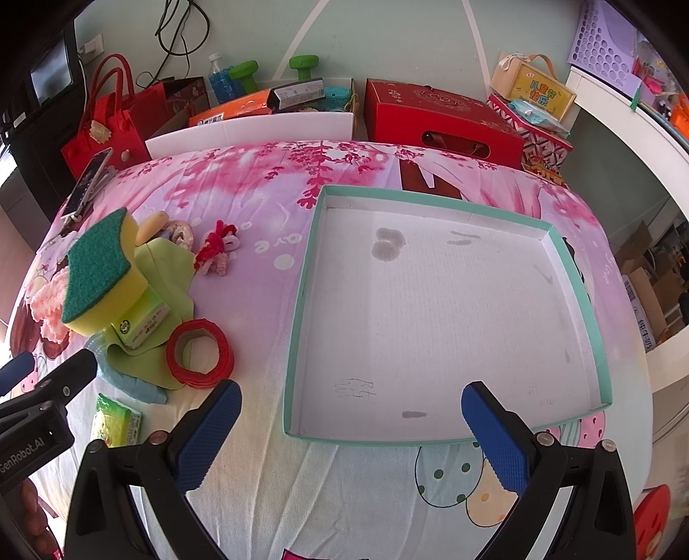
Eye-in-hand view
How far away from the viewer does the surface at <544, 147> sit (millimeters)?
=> 419 mm
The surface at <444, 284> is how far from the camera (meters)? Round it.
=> 0.22 m
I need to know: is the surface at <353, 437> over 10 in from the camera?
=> no
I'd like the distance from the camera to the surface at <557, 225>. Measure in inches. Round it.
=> 11 in
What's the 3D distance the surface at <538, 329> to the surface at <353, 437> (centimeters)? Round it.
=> 20 cm
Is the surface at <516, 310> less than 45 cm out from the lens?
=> yes
